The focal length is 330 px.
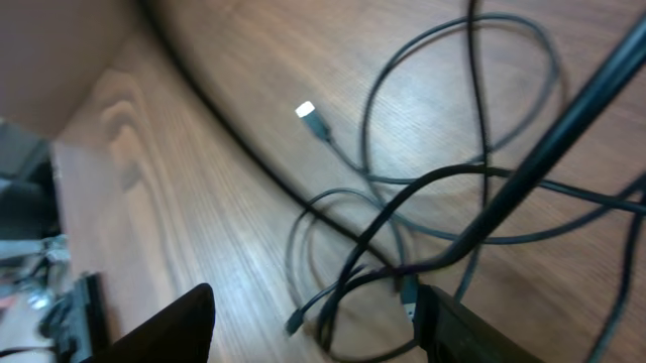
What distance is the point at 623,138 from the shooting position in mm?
183

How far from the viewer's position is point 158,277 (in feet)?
1.16

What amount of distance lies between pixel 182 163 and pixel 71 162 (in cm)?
32.0

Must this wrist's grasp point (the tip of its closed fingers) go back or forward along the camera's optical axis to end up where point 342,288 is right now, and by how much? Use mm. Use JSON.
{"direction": "forward", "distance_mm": 146}

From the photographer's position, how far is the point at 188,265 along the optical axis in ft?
1.09

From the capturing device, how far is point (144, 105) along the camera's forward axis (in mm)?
489

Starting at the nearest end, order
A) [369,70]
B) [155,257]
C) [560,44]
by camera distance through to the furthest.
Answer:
1. [560,44]
2. [369,70]
3. [155,257]

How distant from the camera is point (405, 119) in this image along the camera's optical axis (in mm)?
257

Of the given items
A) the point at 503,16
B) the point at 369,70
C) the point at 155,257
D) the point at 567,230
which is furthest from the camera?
the point at 155,257

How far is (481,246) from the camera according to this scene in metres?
0.20

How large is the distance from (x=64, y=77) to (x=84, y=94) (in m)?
0.04

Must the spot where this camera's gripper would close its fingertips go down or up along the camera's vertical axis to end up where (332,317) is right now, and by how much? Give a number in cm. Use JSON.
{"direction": "down", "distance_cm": 6.5}

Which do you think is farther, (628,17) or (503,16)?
(503,16)

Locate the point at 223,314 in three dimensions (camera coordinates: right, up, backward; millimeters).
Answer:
(-86, -120, -291)

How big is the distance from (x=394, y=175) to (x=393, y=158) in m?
0.01

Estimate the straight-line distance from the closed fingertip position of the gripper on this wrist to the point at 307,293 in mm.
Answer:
168

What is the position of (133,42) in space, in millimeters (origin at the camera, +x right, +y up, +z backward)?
(-335, 248, -583)

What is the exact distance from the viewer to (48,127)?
24.88 inches

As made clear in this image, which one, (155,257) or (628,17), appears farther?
(155,257)

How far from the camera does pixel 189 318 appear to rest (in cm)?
7.6

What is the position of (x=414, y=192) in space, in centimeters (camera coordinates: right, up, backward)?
(6.8, -0.8, -23.5)

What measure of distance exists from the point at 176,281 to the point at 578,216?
34.2 centimetres

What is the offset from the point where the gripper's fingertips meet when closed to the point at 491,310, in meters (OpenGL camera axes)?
(0.100, -0.041, -0.095)

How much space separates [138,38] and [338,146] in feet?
1.65

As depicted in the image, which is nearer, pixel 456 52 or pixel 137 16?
pixel 456 52

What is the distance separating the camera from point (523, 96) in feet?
0.71

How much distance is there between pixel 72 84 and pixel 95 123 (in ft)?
0.39
